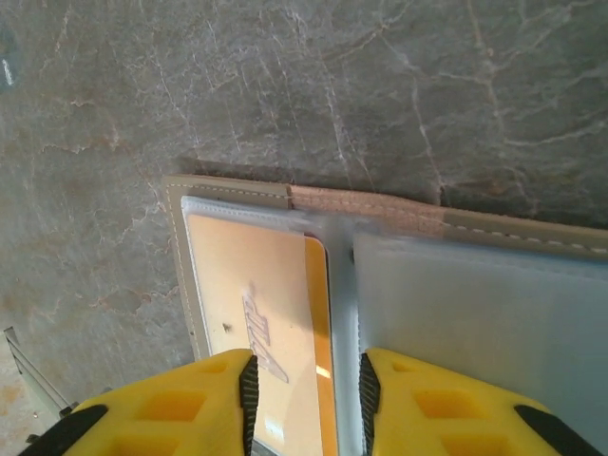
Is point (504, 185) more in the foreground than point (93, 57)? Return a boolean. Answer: true
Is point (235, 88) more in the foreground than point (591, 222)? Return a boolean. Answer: false
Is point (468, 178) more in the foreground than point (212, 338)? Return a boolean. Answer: true
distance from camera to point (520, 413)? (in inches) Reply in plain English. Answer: Roughly 2.4 in from the viewpoint.
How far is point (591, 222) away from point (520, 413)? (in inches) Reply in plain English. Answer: Estimated: 1.4 in.
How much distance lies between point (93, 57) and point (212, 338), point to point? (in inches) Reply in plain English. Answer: About 4.9 in, straight-line.
